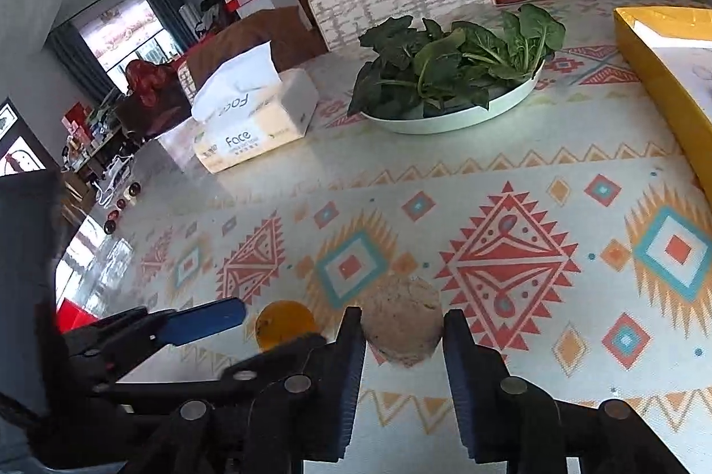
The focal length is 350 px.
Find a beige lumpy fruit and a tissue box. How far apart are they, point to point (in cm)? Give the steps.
Beige lumpy fruit: at (400, 310), depth ≈ 11.0 cm
Tissue box: at (256, 121), depth ≈ 32.8 cm
Gap in the image plane ≈ 20.3 cm
Depth gap = 32.8 - 11.0 = 21.8 cm
Total distance = √(gap in the image plane² + depth gap²) = √(20.3² + 21.8²) = 29.8 cm
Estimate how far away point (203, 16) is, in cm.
225.6
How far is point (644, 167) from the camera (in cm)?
17.2
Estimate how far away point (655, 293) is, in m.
0.128
